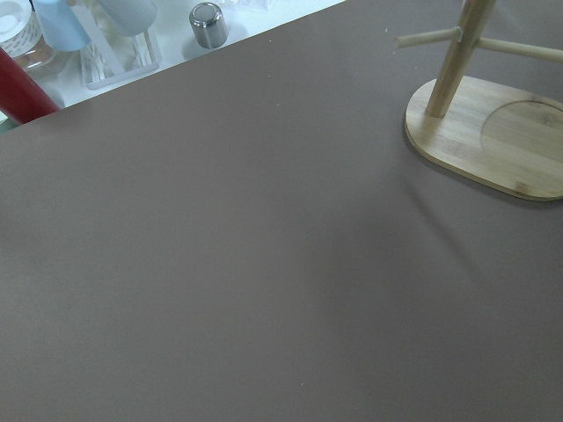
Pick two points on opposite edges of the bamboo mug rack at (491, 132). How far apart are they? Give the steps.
True size ≈ 16.6 cm
Opposite edges: (411, 100), (552, 100)
Size in pixels = 552 − 411 = 141 px
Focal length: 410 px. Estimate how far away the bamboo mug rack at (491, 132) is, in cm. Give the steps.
Depth = focal length × true size / size in pixels = 410 × 16.6 / 141 = 48.3 cm
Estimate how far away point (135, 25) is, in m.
0.635
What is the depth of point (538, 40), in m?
0.533
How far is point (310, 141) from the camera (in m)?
0.507
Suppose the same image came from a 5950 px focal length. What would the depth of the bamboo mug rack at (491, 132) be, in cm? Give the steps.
Depth = focal length × true size / size in pixels = 5950 × 16.6 / 141 = 700.5 cm
